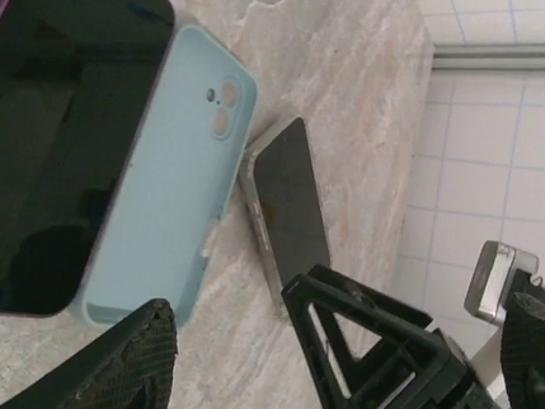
Input: Should the hand be moved left or right to match up with the pale blue soft phone cover at [169, 203]?
Output: left
Input: How far into the scene is the pale blue soft phone cover at [169, 203], counting from the camera? A rough figure will do.
Output: ~0.26 metres
